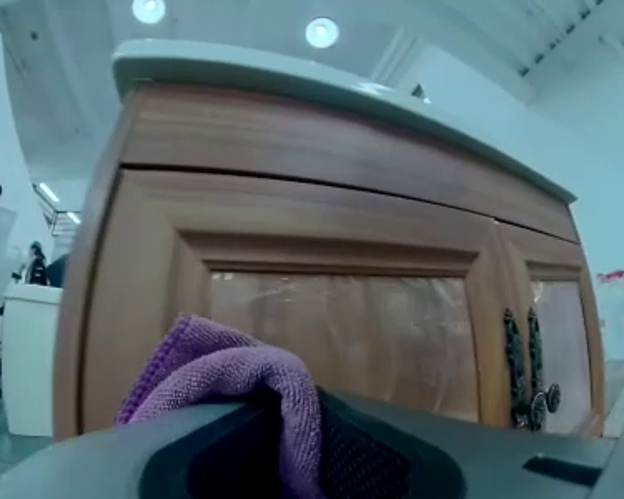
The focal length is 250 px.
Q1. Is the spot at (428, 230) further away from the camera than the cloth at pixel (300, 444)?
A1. Yes.

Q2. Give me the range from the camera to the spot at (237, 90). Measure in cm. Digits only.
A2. 14.6

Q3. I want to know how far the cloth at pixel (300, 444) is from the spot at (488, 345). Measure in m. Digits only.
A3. 0.147

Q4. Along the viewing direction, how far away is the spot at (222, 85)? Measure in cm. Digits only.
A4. 14.3

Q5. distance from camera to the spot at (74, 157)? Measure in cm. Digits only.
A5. 520.3

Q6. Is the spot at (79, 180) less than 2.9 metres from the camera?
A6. No.

